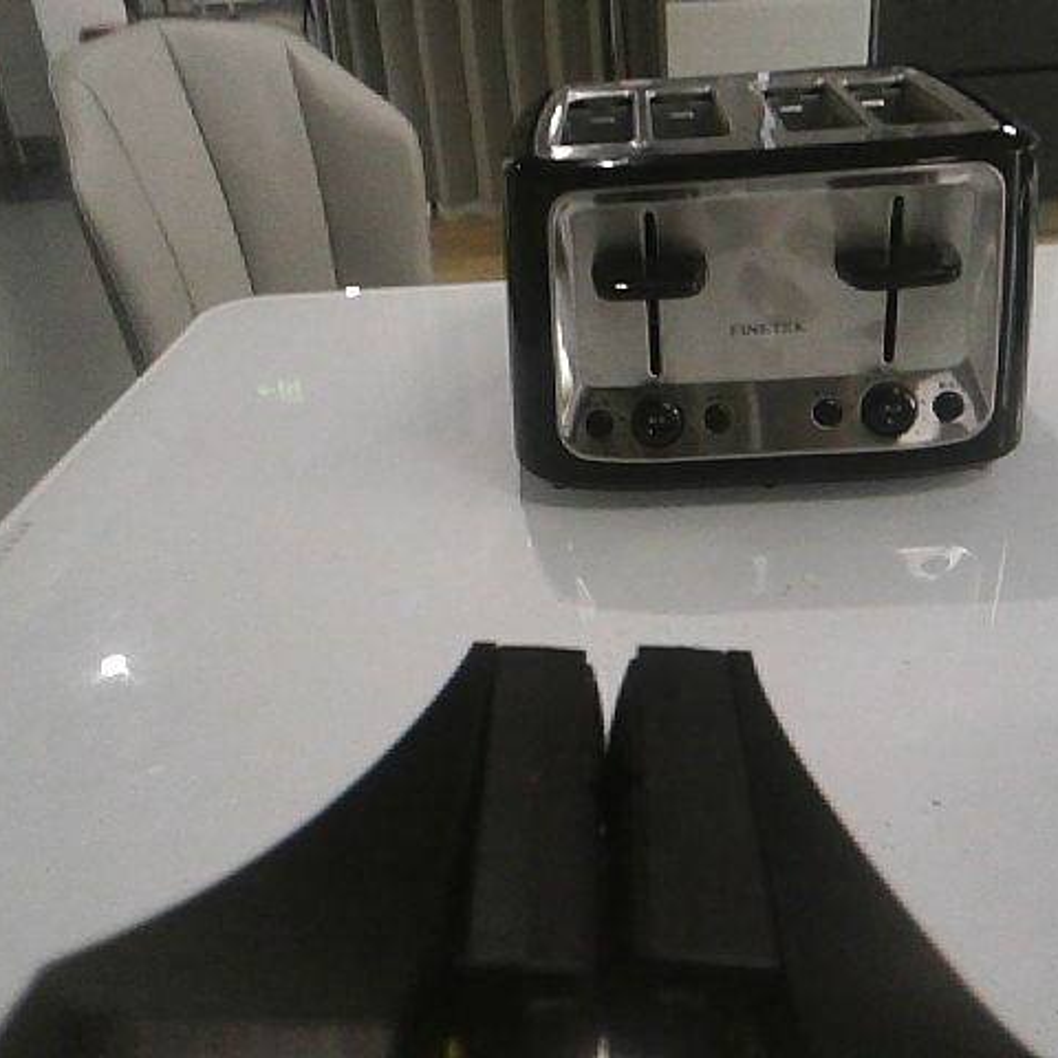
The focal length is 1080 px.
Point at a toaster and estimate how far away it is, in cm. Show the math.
Position in the image: (770, 270)
Endpoints: (507, 284), (1031, 267)
Size in the image = √((1031 - 507)² + (284 - 267)²) = 524 px
Physical size ≈ 25.0 cm
Depth = focal length × physical size / size in the image = 1080 × 25.0 / 524 = 51.5 cm
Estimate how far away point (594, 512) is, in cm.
56.6
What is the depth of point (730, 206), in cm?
50.0
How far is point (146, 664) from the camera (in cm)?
47.4
